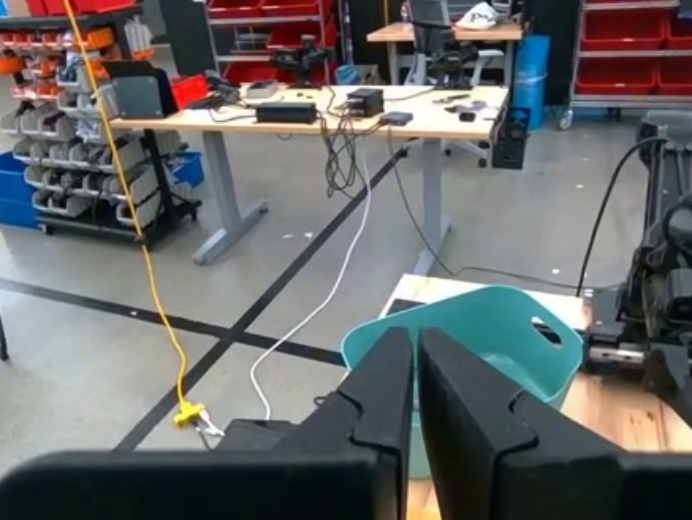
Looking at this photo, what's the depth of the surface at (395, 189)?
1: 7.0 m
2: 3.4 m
2
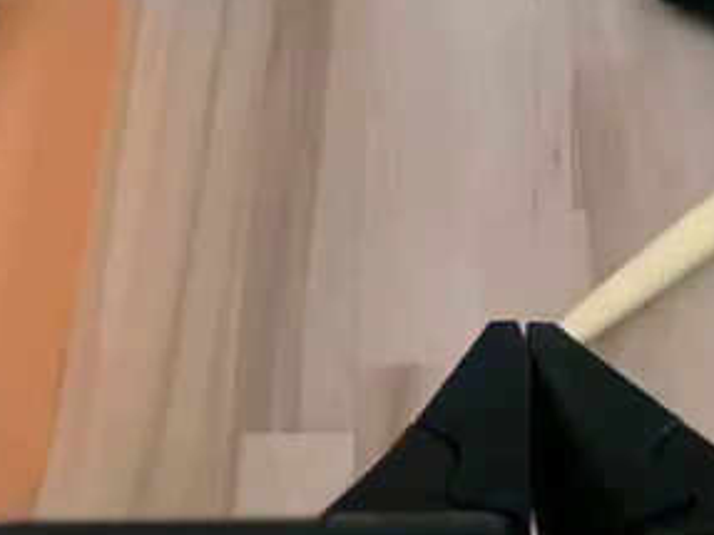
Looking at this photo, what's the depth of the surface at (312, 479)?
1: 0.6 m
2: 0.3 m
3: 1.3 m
2
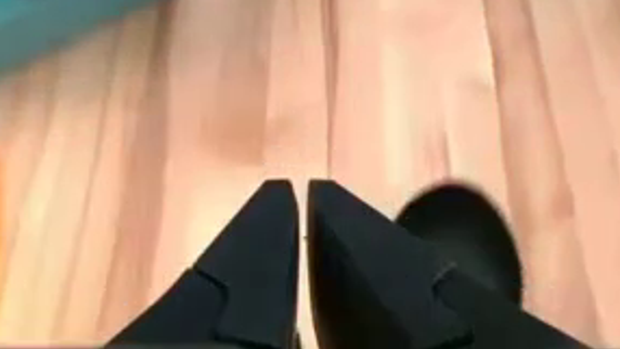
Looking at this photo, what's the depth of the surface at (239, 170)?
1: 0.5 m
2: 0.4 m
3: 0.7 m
1
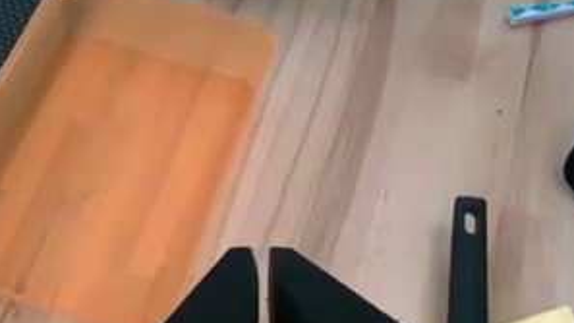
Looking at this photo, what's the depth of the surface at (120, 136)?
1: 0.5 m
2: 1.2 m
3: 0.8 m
1
